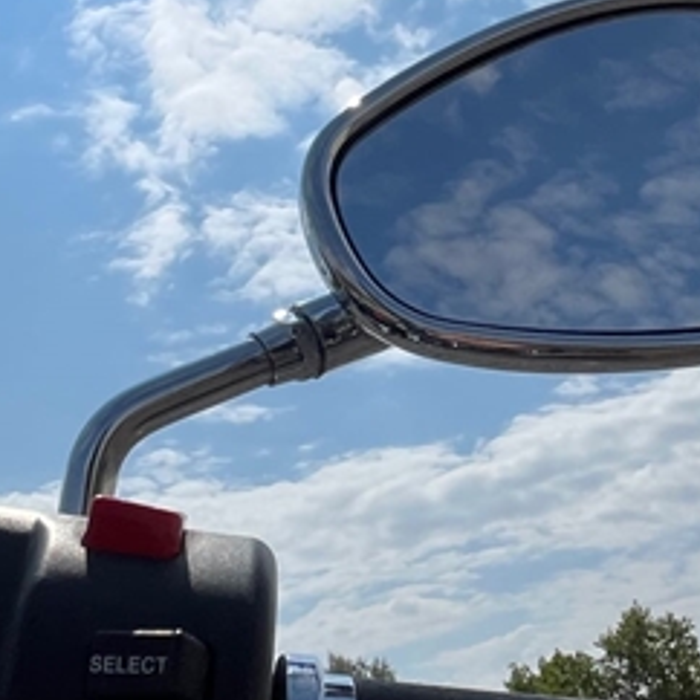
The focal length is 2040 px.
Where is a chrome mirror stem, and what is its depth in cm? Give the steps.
Location: (209, 389)
Opposite edges: (62, 481), (351, 316)
Size in the image = sqrt((351 - 62)^2 + (481 - 316)^2) = 333 px
Real size ≈ 8.0 cm
Distance from the camera = focal length * real size / size in the image = 2040 * 8.0 / 333 = 49.0 cm
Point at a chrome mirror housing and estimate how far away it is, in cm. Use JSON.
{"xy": [632, 189], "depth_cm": 60.4}
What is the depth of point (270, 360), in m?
0.485
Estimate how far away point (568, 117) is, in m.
0.585
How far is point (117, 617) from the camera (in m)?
0.329
